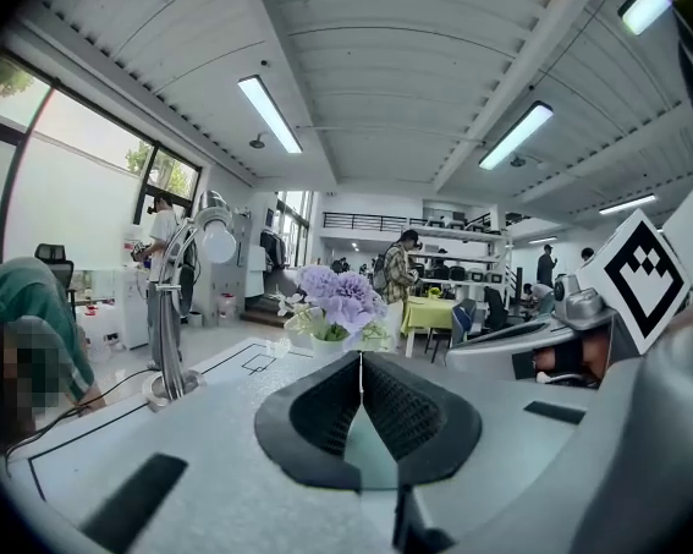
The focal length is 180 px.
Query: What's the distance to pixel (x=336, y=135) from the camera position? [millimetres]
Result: The depth is 2045 millimetres.
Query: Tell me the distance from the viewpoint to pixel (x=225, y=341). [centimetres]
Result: 210.2 centimetres from the camera.
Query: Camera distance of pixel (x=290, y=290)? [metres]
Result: Maybe 3.674 metres.
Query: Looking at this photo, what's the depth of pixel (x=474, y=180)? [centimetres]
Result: 252.4 centimetres from the camera.
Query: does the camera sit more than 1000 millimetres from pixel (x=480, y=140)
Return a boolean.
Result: true
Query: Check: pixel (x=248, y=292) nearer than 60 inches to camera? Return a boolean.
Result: false
